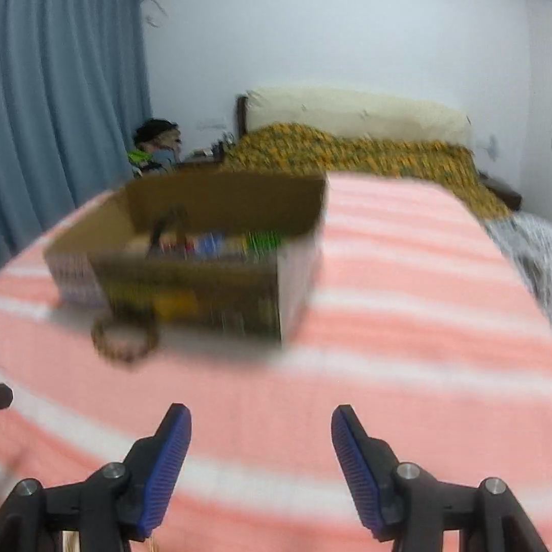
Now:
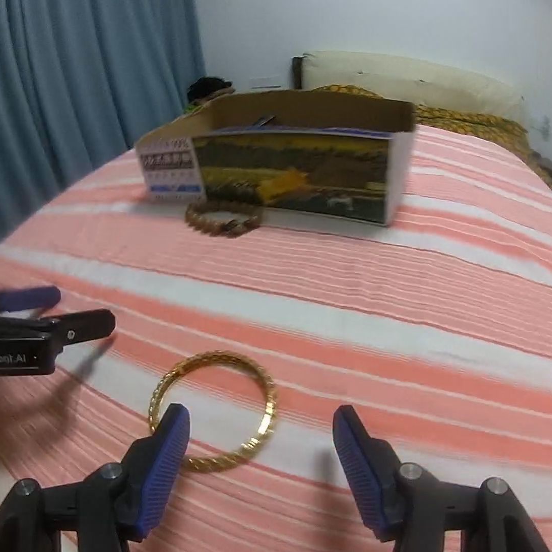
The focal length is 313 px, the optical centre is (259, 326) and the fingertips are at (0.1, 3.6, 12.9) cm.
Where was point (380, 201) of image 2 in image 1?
[272, 323]
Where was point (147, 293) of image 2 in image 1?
[61, 433]
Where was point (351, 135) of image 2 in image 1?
[233, 268]
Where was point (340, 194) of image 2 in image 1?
[232, 315]
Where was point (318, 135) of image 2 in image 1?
[201, 270]
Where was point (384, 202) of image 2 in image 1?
[278, 322]
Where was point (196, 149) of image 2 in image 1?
[95, 268]
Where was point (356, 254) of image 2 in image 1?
[243, 391]
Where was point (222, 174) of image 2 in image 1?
[122, 291]
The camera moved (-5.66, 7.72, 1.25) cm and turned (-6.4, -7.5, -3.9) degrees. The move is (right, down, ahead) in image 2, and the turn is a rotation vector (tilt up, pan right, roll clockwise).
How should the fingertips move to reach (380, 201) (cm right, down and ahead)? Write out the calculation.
In image 1: (272, 323)
Lens distortion: too large to triangulate
Estimated depth ≈ 23.6 cm
Right of the camera ≈ 10.2 cm
Down from the camera ≈ -10.6 cm
From the fingertips = (right, down, depth) - fingertips = (10.2, -10.6, 23.6) - (0.1, 3.6, 12.9) = (10.1, -14.2, 10.7) cm
Would the fingertips close on that exact spot? no
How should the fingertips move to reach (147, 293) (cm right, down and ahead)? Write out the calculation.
In image 1: (61, 433)
Lens distortion: too large to triangulate
Estimated depth ≈ 22.5 cm
Right of the camera ≈ -8.5 cm
Down from the camera ≈ -2.5 cm
From the fingertips = (right, down, depth) - fingertips = (-8.5, -2.5, 22.5) - (0.1, 3.6, 12.9) = (-8.6, -6.1, 9.6) cm
Would the fingertips close on that exact spot? no
